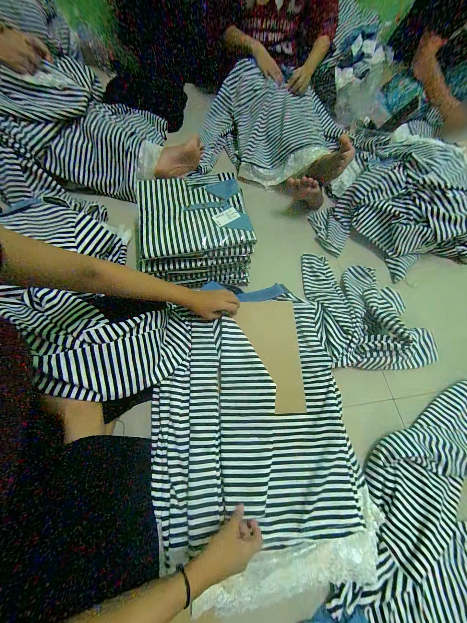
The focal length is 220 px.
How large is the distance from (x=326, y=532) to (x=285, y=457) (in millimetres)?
129

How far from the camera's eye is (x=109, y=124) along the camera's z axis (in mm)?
669

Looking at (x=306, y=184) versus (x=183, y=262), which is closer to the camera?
(x=183, y=262)

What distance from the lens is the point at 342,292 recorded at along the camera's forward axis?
25.01 inches

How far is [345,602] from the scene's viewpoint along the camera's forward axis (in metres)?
0.373

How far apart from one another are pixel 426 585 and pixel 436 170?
0.969m

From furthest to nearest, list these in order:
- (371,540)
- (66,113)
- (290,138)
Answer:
(290,138) > (66,113) > (371,540)

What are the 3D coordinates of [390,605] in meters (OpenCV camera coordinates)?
(0.269, 0.502, 0.374)

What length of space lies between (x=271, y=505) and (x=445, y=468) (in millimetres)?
375

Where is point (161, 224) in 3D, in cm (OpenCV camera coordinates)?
(-18.5, -22.3, 55.8)

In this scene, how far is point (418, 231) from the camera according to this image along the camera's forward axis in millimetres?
668

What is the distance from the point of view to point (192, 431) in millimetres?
465

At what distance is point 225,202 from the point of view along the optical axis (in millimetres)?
583

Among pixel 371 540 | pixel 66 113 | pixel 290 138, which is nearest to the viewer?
pixel 371 540

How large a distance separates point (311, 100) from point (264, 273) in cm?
71.6

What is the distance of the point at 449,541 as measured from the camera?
16.10 inches

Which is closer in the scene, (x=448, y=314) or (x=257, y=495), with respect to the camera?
(x=257, y=495)

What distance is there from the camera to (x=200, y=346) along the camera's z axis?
1.712ft

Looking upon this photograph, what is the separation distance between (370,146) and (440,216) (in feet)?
1.422

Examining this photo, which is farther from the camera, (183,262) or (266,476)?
(183,262)

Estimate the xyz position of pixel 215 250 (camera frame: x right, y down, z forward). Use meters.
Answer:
(-0.044, -0.151, 0.537)

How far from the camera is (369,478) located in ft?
1.502

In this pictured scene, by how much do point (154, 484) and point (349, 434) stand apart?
0.426 metres
